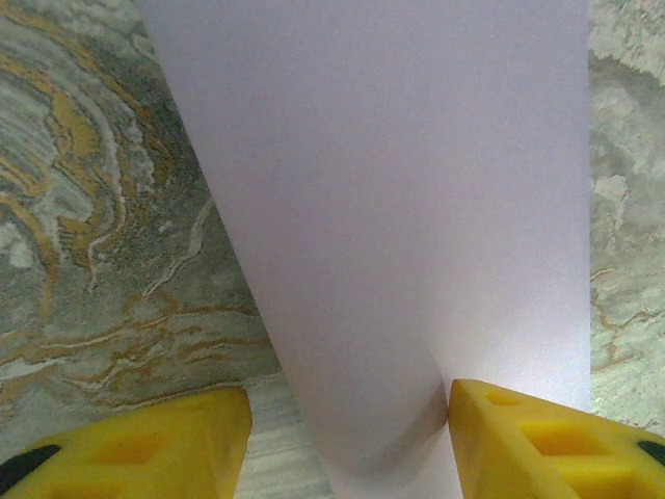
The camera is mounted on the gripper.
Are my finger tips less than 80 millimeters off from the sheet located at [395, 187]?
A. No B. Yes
B
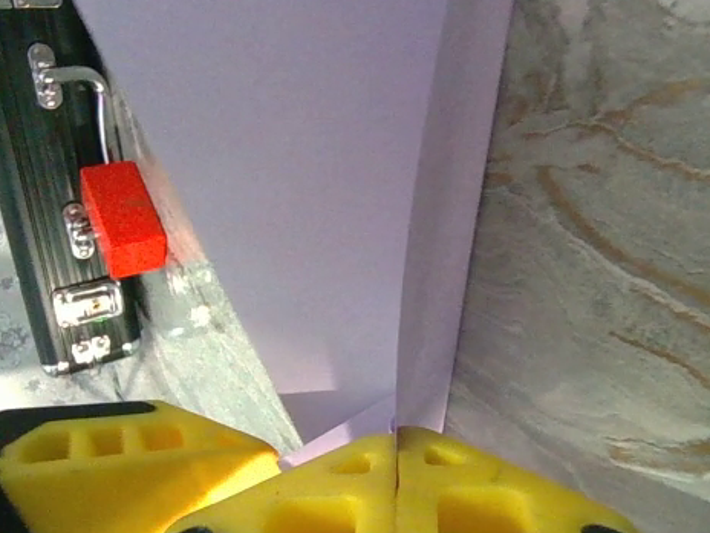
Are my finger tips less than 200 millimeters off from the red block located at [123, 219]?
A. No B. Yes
A
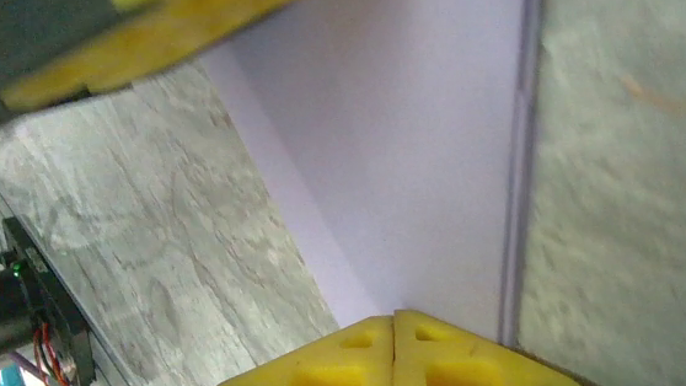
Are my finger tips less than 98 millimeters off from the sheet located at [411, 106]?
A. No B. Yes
B
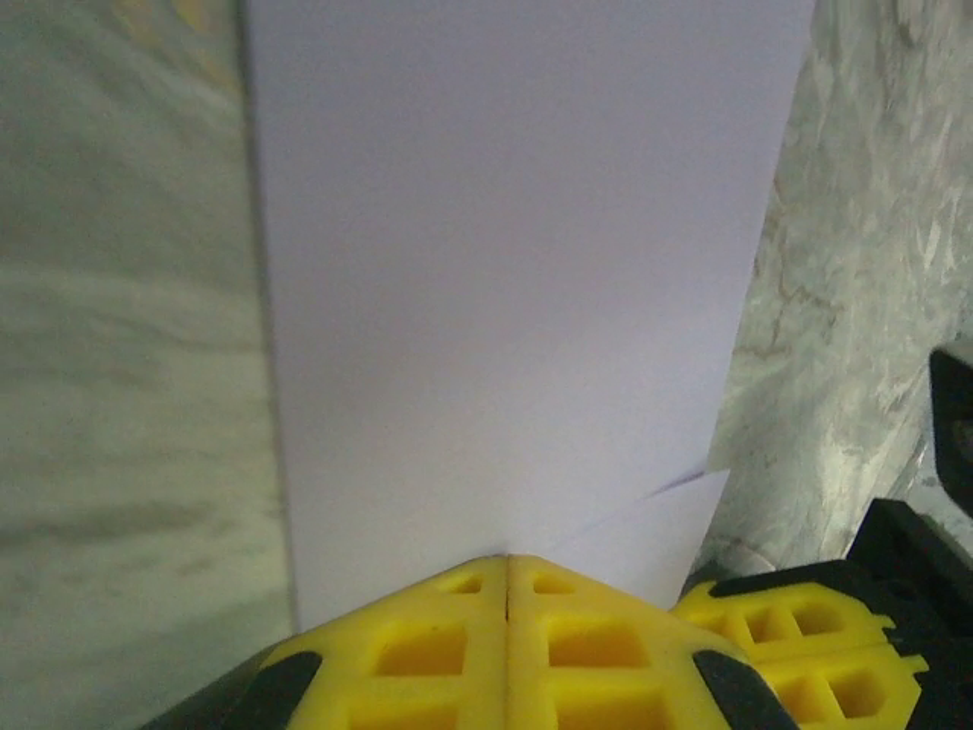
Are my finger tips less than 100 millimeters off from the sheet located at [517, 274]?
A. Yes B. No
A
